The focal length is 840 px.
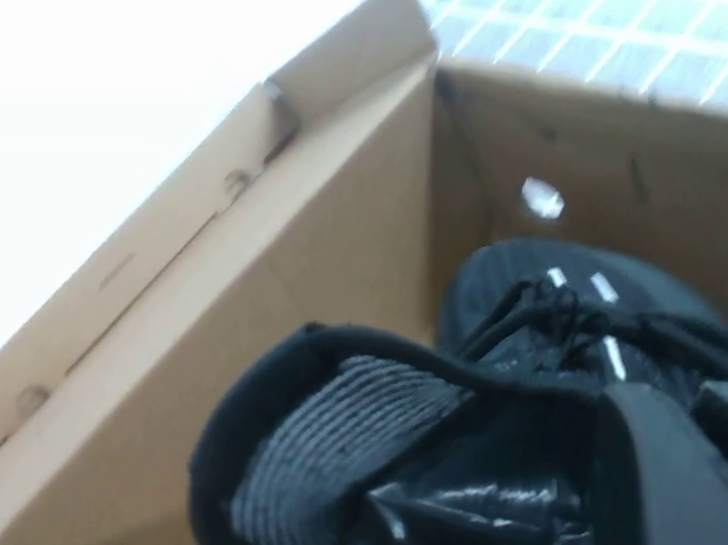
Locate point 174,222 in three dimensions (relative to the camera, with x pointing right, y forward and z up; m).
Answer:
(-0.123, 0.546, 0.032)

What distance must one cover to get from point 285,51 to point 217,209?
13.1 cm

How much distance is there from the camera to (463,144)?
43.6 centimetres

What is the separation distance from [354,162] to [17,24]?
0.221 m

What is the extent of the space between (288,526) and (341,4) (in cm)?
54.2

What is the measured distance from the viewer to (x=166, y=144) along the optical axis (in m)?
0.557

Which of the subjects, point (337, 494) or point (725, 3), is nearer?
point (337, 494)

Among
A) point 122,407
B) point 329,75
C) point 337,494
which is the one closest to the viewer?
point 337,494

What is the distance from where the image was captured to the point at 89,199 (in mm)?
531

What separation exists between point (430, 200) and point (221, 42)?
0.216 metres

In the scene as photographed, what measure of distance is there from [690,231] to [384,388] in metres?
0.286

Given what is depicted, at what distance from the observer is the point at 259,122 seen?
560 mm

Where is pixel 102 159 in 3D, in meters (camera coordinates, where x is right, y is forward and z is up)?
(-0.165, 0.530, 0.072)

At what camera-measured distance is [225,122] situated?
0.554 meters

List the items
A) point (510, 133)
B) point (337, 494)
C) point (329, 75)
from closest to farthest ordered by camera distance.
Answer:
point (337, 494)
point (510, 133)
point (329, 75)

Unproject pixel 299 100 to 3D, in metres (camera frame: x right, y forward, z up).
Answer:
(-0.042, 0.547, 0.113)

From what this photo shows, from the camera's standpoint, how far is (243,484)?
13.1 centimetres

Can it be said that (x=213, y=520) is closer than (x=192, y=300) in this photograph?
Yes

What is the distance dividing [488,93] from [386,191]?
6.7 centimetres

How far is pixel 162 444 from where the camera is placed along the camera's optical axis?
1.191 ft

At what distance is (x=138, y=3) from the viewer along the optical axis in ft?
1.683

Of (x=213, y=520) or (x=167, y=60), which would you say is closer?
(x=213, y=520)

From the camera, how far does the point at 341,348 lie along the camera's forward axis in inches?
4.99
